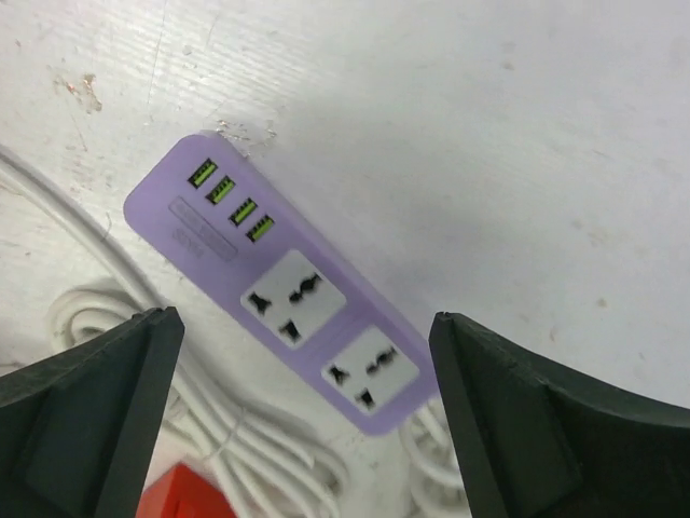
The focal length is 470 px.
Operator: Which vertical edge of the frame is not the closest one to the red plug @ (x=180, y=496), right or left?
Robot: right
Operator: Which of the image's two halves, right or left, should you print if you want the red plug @ (x=180, y=496) in the print?
Robot: left
Operator: If rows were numbered upward starting from the bottom edge, which of the red plug @ (x=180, y=496) or the purple power strip @ (x=240, y=242) would be in a lower-numbered row?
Robot: the red plug
